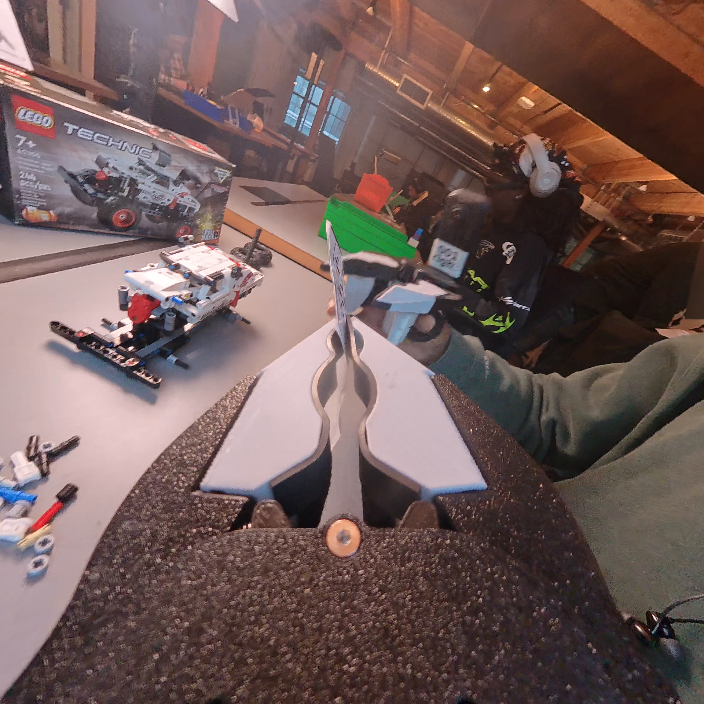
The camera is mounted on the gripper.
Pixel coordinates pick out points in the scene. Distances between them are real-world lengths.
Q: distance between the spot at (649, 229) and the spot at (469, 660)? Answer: 7152 millimetres.
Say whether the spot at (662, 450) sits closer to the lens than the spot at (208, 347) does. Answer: Yes.
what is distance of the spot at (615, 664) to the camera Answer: 41 millimetres.
